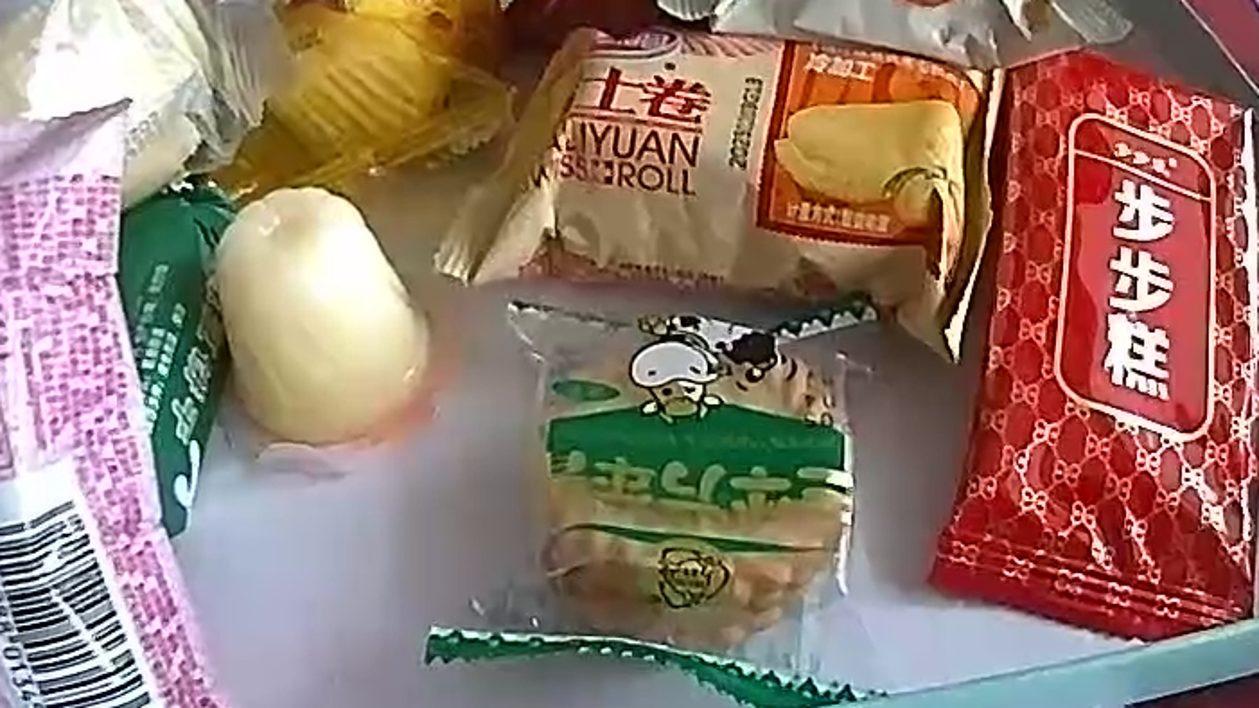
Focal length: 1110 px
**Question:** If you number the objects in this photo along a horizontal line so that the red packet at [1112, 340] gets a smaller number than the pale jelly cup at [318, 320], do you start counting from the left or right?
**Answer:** Right.

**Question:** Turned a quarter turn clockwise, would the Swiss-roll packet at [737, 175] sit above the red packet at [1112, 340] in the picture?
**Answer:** Yes.

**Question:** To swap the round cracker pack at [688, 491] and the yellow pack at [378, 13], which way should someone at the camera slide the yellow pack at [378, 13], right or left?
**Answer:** Right.

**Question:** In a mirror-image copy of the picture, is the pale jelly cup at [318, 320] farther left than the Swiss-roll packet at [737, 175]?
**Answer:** No.

